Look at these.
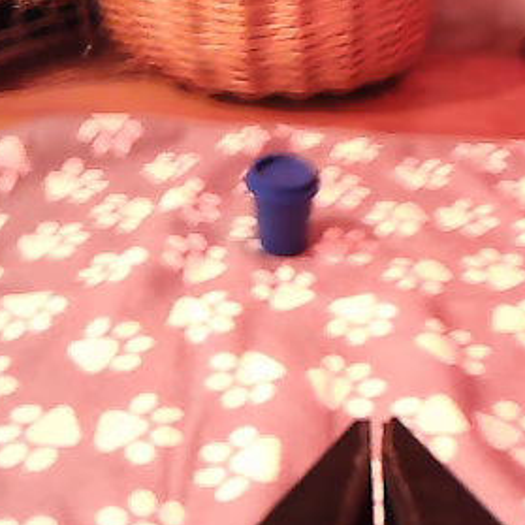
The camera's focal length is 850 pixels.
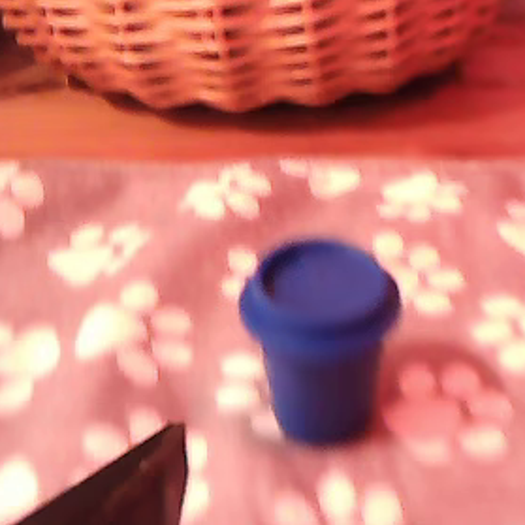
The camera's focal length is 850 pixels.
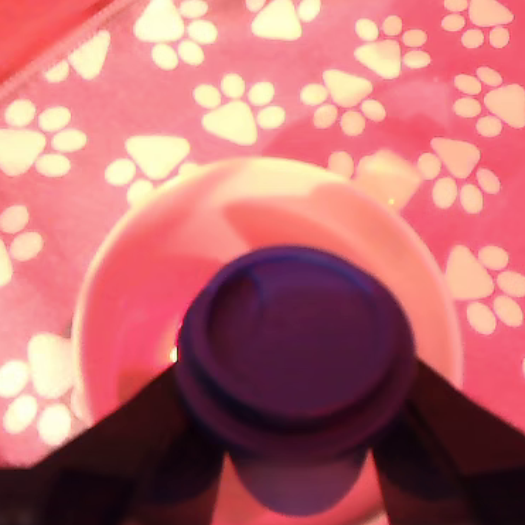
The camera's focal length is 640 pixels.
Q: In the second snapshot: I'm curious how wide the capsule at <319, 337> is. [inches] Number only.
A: 1.2
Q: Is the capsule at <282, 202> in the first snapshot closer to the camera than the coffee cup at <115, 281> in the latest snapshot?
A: no
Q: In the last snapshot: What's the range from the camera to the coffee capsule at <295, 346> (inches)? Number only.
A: 3.4
